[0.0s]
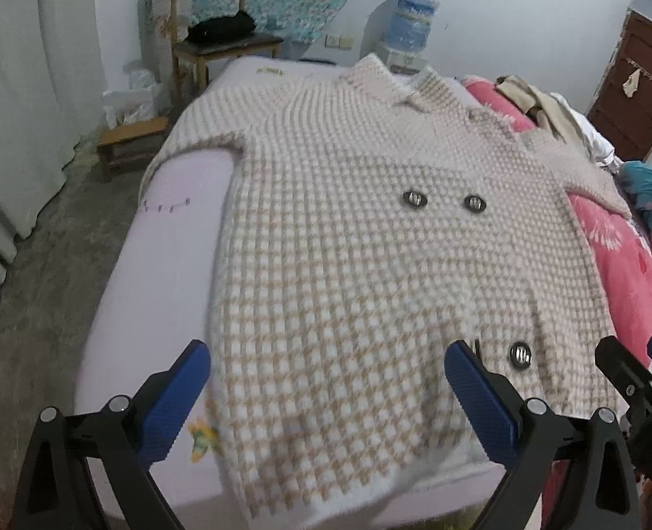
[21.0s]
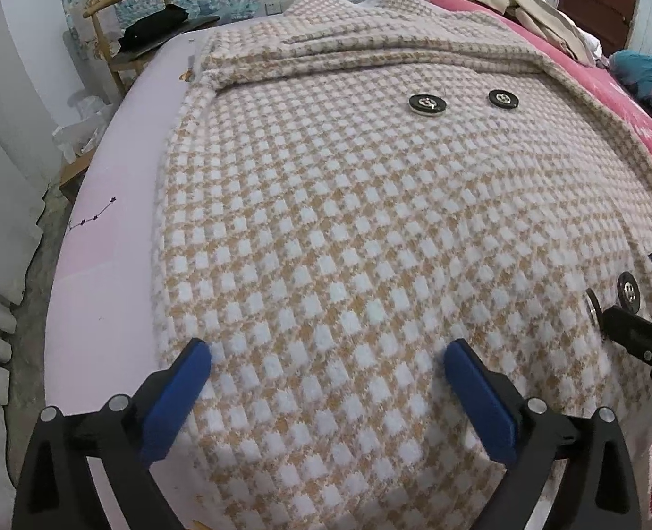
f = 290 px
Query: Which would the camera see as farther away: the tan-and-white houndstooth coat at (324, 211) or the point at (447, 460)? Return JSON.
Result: {"answer": "tan-and-white houndstooth coat at (324, 211)"}
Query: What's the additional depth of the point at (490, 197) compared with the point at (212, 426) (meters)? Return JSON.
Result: {"answer_m": 0.037}
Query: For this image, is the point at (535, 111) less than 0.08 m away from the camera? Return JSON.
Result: {"answer": false}
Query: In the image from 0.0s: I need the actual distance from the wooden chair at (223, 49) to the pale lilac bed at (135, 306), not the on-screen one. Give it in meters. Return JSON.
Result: {"answer_m": 1.030}
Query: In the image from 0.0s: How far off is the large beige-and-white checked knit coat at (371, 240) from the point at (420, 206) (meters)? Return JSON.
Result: {"answer_m": 0.069}
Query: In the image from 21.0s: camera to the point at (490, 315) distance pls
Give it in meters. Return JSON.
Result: {"answer_m": 0.097}
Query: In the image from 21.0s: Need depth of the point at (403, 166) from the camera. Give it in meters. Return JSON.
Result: {"answer_m": 0.139}
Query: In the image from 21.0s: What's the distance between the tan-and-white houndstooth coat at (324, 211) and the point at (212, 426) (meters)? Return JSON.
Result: {"answer_m": 0.097}
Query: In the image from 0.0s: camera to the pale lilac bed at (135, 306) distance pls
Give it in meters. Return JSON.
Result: {"answer_m": 0.182}
